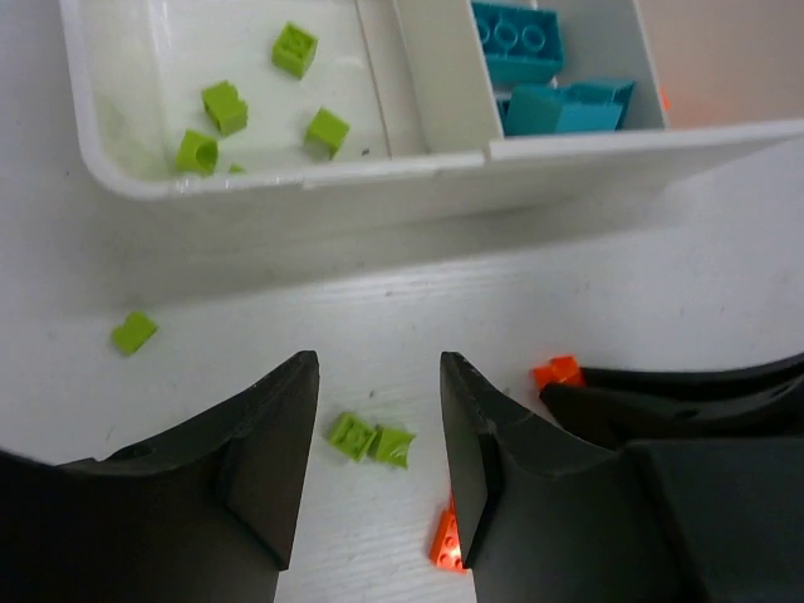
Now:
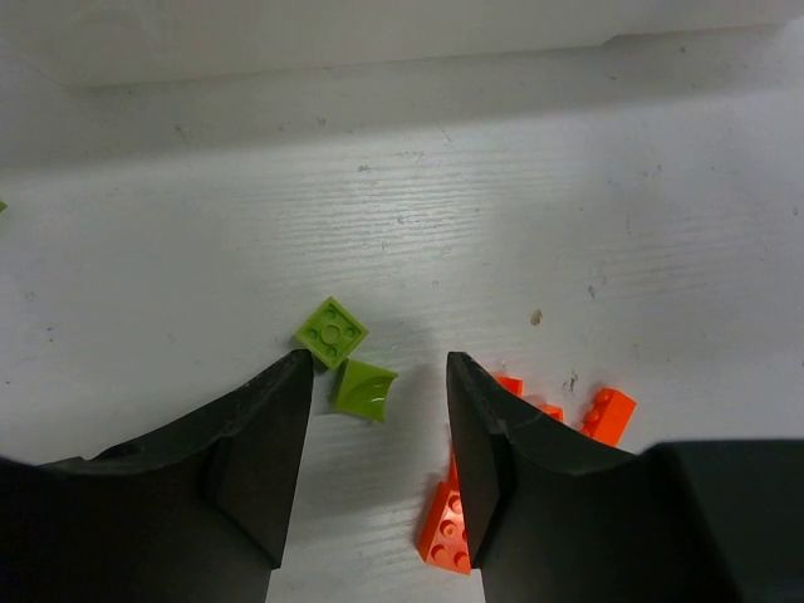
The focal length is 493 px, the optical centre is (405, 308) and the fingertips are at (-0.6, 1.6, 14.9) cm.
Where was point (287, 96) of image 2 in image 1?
[338, 247]
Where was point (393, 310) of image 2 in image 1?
[412, 390]
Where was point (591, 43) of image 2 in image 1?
[538, 202]
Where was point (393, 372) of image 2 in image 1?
[413, 433]
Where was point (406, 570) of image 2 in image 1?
[421, 574]
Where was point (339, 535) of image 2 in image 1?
[374, 550]
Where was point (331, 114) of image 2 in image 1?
[367, 259]
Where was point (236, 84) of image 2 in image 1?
[305, 242]
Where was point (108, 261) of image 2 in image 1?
[222, 362]
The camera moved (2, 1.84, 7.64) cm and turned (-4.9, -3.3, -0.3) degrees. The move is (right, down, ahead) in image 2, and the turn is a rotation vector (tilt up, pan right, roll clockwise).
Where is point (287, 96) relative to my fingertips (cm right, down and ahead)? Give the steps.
Match in image 1: (338, 247)
Lens distortion: small
Without the rotation = (338, 247) rotated by (4.9, 3.3, 0.3) degrees = (366, 204)
Disparity in y = 204 - 96 = 108 px
Pixels from centre = 204 - 308 = -104 px
Depth = (focal length · move down - pixels from centre · move ahead) / disparity = (493 · 1.84 - (-104) · 7.64) / 108 = (907.12 - (-794.56)) / 108 = 1701.68 / 108 = 15.8 cm
Right of the camera = (x - centre x) · depth / focal length = (287 - 405) · 15.8 / 493 = -3.8 cm
Down from the camera = (y - centre y) · depth / focal length = (96 - 308) · 15.8 / 493 = -6.8 cm
Offset = (right, down, depth) - fingertips = (-3.8, -6.8, 15.8) - (-0.6, 1.6, 14.9) = (-3.2, -8.4, 0.9) cm
Between the fingers? no
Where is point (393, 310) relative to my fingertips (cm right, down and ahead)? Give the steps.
Match in image 1: (412, 390)
Lens distortion: small
Without the rotation = (412, 390) rotated by (4.9, 3.3, 0.3) degrees = (440, 347)
Disparity in x = 440 - 393 = 47 px
Pixels from centre = 440 - 405 = 35 px
Depth = (focal length · move right - pixels from centre · move ahead) / disparity = (493 · 2 - 35 · 7.64) / 47 = (986 - 267.4) / 47 = 718.6 / 47 = 15.3 cm
Right of the camera = (x - centre x) · depth / focal length = (393 - 405) · 15.3 / 493 = -0.4 cm
Down from the camera = (y - centre y) · depth / focal length = (310 - 308) · 15.3 / 493 = 0.1 cm
Offset = (right, down, depth) - fingertips = (-0.4, 0.1, 15.3) - (-0.6, 1.6, 14.9) = (0.2, -1.5, 0.4) cm
Between the fingers? maybe
